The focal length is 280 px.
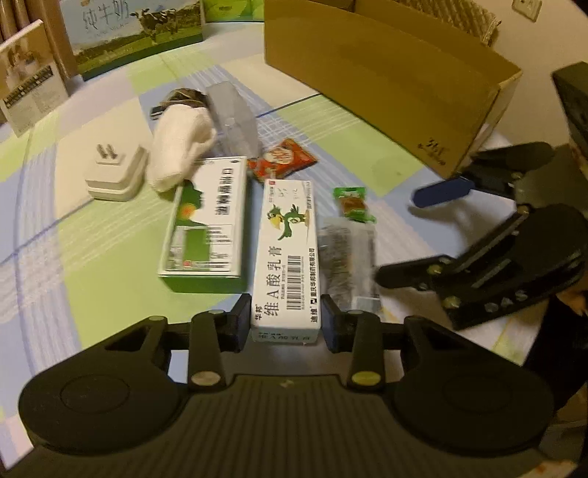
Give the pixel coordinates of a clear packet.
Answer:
(347, 257)

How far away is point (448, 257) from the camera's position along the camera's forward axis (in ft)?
0.427

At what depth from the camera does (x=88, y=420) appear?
0.036 m

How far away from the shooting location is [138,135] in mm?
287

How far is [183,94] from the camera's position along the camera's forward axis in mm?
252

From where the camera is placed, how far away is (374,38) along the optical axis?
0.219 m

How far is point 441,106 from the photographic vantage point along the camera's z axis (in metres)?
0.214

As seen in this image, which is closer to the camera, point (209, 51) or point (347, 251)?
point (347, 251)

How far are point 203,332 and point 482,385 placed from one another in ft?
0.280

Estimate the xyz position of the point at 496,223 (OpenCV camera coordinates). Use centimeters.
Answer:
(23.3, -1.1, 23.8)

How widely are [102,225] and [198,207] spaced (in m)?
0.114

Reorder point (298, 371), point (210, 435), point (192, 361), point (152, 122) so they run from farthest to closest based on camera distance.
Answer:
1. point (152, 122)
2. point (298, 371)
3. point (192, 361)
4. point (210, 435)

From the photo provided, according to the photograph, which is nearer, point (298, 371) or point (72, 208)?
point (298, 371)

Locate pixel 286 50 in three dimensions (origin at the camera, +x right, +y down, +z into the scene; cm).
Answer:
(0.0, -26.3, 33.0)

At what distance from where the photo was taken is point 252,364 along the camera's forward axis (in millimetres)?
167

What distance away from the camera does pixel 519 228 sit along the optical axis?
0.104 metres

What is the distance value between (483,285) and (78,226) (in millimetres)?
329

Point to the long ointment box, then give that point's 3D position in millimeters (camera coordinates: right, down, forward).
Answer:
(289,254), at (2, 12, 162)

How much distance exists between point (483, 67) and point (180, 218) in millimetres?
459
